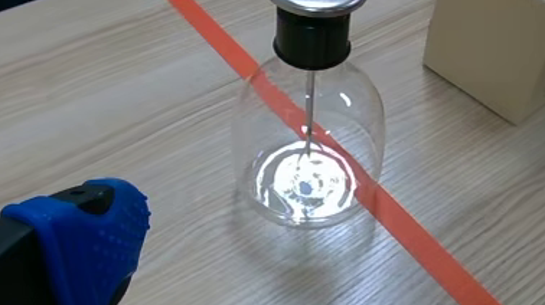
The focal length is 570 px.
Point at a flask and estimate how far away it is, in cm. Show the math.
Position in the image: (299, 176)
Endpoints: (242, 91), (377, 91)
Apparent size = 377 - 242 = 135 px
True size: about 7.6 cm
Depth = focal length * true size / apparent size = 570 * 7.6 / 135 = 32.1 cm
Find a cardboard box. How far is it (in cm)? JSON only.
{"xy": [514, 45], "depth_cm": 38.9}
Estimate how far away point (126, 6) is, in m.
0.50
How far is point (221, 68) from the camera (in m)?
0.46
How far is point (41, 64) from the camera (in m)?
0.45
